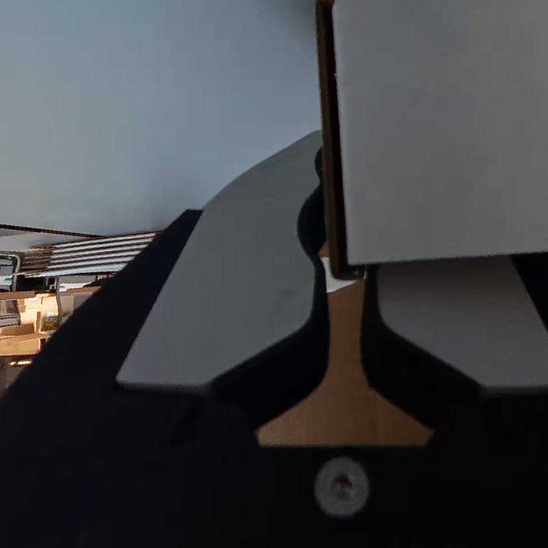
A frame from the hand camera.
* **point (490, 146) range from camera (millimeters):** 68
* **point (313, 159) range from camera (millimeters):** 107
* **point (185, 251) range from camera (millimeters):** 89
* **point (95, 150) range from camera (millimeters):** 208
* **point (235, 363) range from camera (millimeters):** 71
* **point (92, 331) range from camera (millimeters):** 79
